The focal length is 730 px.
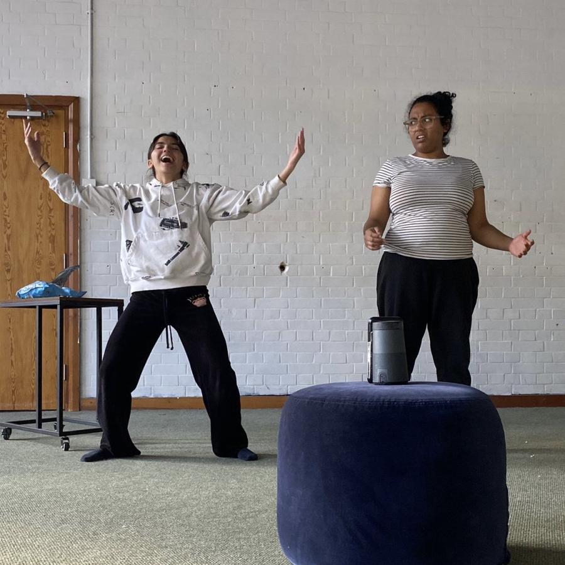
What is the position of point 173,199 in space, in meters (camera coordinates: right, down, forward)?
(-0.51, -0.39, 3.43)

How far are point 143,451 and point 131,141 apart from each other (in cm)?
277

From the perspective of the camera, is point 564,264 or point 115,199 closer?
point 115,199

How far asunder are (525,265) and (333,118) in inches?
74.2

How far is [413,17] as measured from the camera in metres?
5.73

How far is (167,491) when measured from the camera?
2.64m

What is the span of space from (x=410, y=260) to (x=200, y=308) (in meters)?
0.97

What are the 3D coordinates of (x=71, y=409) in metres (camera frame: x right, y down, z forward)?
(-1.56, 0.94, 5.41)

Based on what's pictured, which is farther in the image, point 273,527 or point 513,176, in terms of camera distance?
point 513,176

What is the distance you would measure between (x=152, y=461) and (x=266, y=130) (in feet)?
10.1

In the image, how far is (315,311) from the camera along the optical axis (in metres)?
5.59

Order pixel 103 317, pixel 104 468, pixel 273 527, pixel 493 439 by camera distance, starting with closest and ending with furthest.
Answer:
pixel 493 439, pixel 273 527, pixel 104 468, pixel 103 317

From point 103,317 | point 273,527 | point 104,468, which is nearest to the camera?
point 273,527

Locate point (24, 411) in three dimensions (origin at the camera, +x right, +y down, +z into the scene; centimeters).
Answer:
(-189, 95, 538)

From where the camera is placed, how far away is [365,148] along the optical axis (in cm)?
567

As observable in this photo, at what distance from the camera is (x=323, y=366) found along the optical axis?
557 cm

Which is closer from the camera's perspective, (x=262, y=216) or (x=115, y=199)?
(x=115, y=199)

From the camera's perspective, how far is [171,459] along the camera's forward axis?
3.33 m

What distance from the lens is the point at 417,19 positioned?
573 cm

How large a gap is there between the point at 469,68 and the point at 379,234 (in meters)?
3.39

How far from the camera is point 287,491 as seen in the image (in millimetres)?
1699

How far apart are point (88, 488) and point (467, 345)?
1.58 metres

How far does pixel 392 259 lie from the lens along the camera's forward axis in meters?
3.08
